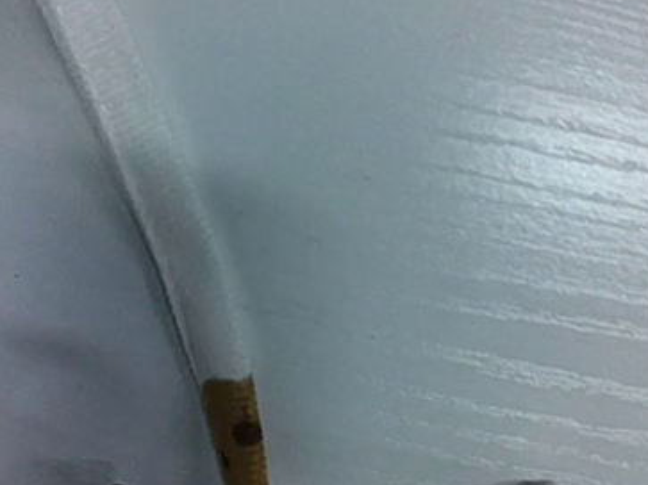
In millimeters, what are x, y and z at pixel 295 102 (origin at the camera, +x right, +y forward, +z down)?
(-5, 101, -24)

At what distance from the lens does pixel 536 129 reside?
0.096 meters

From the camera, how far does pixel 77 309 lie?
10.7 cm

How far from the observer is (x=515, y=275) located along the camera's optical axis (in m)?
0.098

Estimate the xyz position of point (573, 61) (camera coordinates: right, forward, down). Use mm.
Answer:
(43, 95, -31)

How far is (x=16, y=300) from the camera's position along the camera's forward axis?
10.9cm

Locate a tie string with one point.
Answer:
(143, 157)

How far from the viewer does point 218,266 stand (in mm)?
103

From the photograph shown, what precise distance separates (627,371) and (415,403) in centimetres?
3.8

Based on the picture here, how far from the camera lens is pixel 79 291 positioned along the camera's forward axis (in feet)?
0.351

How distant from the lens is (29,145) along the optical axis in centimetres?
10.7

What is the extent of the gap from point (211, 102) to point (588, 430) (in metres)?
0.088

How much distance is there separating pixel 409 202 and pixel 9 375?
0.085 meters

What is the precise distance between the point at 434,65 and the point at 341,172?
2.4 cm

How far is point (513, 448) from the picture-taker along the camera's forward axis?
0.099 meters
